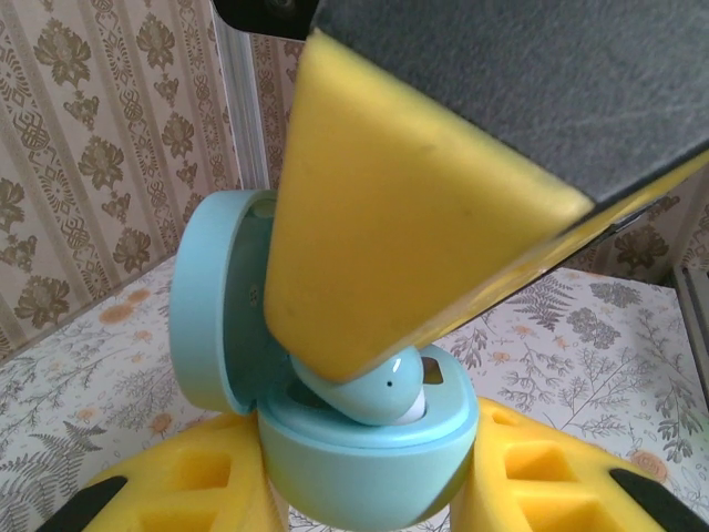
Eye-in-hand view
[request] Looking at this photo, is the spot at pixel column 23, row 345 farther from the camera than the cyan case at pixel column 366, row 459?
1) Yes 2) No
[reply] 1)
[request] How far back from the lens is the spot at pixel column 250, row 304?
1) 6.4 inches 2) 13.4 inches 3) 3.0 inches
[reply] 3)
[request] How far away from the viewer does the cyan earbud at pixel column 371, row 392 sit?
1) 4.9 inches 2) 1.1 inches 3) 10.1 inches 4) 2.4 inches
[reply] 4)
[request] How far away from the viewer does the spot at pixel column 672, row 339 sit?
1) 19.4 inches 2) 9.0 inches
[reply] 1)
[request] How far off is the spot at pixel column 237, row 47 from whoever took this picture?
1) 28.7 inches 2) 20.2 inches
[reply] 1)
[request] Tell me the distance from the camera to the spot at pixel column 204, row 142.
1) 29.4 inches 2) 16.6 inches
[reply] 1)
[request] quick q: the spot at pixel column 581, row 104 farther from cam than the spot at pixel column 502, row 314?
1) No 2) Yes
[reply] 1)
